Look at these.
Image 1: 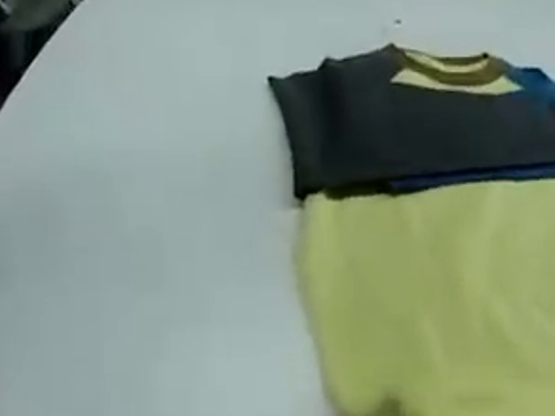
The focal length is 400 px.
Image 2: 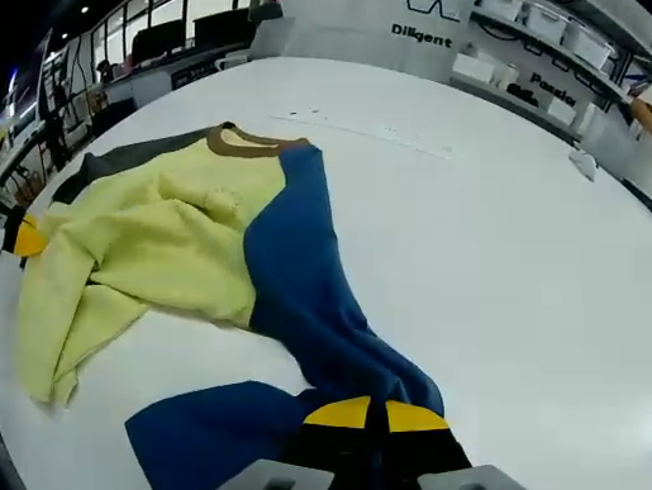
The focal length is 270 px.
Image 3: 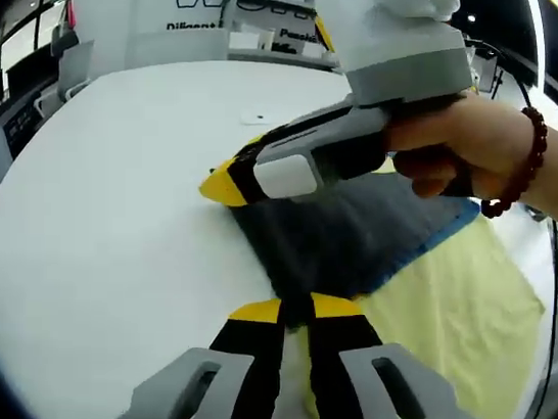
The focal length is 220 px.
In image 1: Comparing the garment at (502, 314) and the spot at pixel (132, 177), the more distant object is the spot at pixel (132, 177).
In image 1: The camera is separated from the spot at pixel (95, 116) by 0.353 metres.
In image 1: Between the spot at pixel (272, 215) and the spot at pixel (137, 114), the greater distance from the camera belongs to the spot at pixel (137, 114).
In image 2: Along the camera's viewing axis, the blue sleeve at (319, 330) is 0.133 metres out.
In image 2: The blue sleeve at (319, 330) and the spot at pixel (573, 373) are 0.196 metres apart.
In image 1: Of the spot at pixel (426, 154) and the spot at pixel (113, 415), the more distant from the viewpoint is the spot at pixel (426, 154).
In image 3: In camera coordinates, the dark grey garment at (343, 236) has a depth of 0.166 metres.
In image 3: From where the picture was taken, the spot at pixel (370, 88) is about 0.078 metres away.
